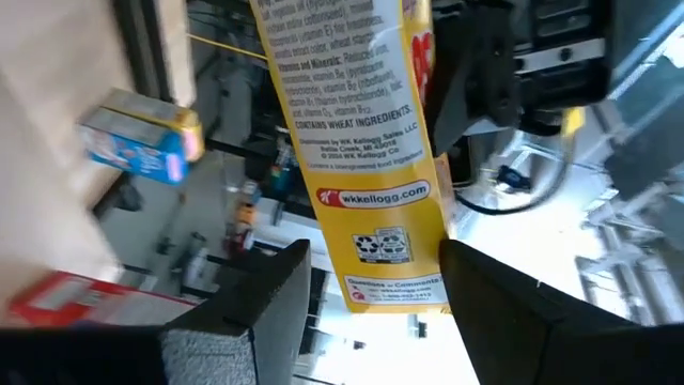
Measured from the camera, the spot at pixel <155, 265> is 310.5 cm away.
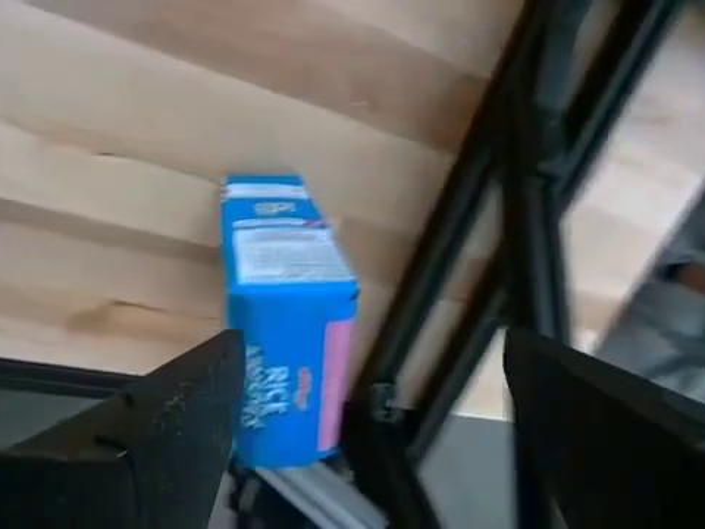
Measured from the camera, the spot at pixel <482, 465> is 40.0 cm away.
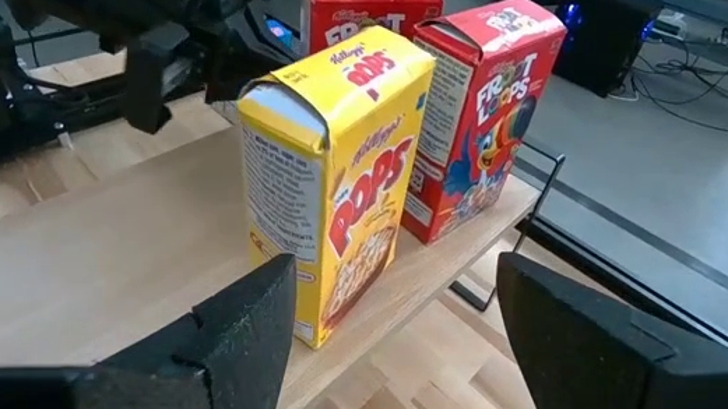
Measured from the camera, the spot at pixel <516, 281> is 9.4 cm away.
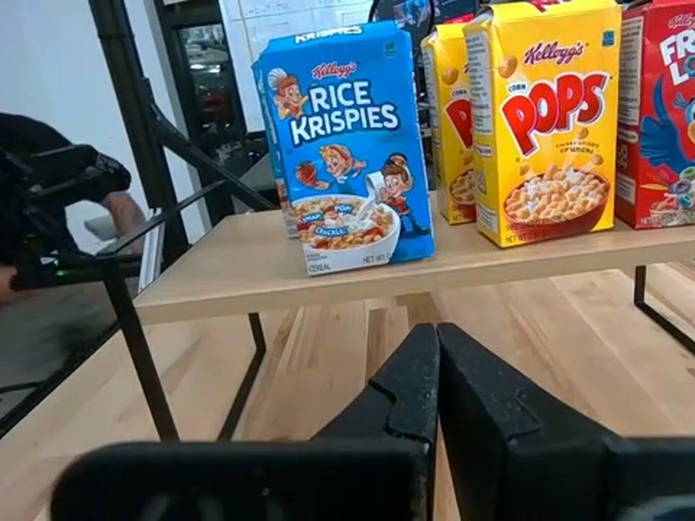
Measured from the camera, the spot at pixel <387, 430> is 5.9 cm away.
